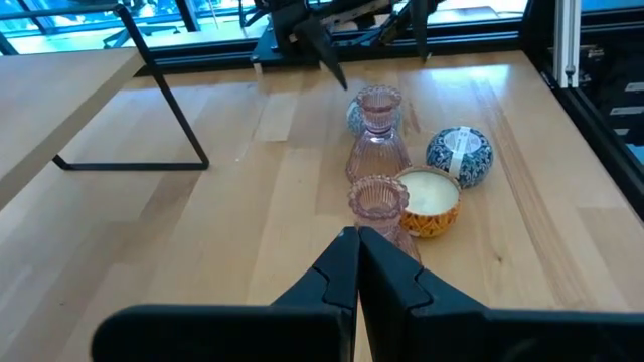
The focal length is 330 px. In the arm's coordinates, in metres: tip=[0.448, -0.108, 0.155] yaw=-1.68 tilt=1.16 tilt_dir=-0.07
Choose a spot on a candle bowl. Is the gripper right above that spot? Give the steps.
Candle bowl: at (429, 202)
Where the gripper would land: below the image
Gap right in the image ~ 0.066 m
Gap up in the image ~ 0.121 m
Image right, in the arm's axes = (cos(yaw), sin(yaw)) = (cos(-1.68), sin(-1.68)) = (-0.109, -0.994)
Image up, in the arm's axes = (-sin(yaw), cos(yaw)) = (0.994, -0.109)
Move = gap right * image right + gap up * image up = 0.066 * (-0.109, -0.994) + 0.121 * (0.994, -0.109) = (0.113, -0.079) m
Goal = tip + move = (0.448, -0.108) + (0.113, -0.079) = (0.561, -0.187) m
Distance to move = sqrt(0.113**2 + (-0.079)**2) = 0.138 m
Lined up (within 0.02 m)? 0.138 >= 0.02, so no
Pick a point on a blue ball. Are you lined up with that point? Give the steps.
Blue ball: at (458, 156)
Where the gripper would land: below the image
Gap right in the image ~ 0.103 m
Gap up in the image ~ 0.170 m
Image right, in the arm's axes = (cos(yaw), sin(yaw)) = (cos(-1.68), sin(-1.68)) = (-0.109, -0.994)
Image up, in the arm's axes = (-sin(yaw), cos(yaw)) = (0.994, -0.109)
Move = gap right * image right + gap up * image up = 0.103 * (-0.109, -0.994) + 0.170 * (0.994, -0.109) = (0.158, -0.121) m
Goal = tip + move = (0.448, -0.108) + (0.158, -0.121) = (0.606, -0.229) m
Distance to move = sqrt(0.158**2 + (-0.121)**2) = 0.199 m
Lined up (within 0.02 m)? 0.199 >= 0.02, so no
